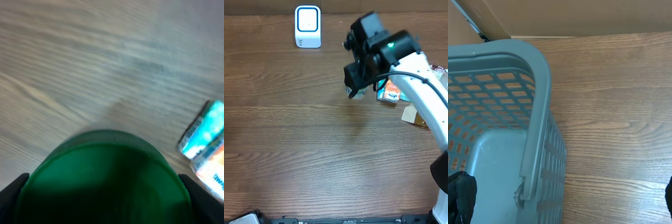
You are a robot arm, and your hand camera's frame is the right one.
Operator: How far does the arm still need to advance before the fingertips are even with the grey basket at (534, 106)? (in cm) Return JSON.
Robot: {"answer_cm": 10.9}
Operator: How far do I shift left or right to line up with the grey basket at (534, 106)? (in cm) Return JSON. Positive means right.
Robot: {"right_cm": -3.2}
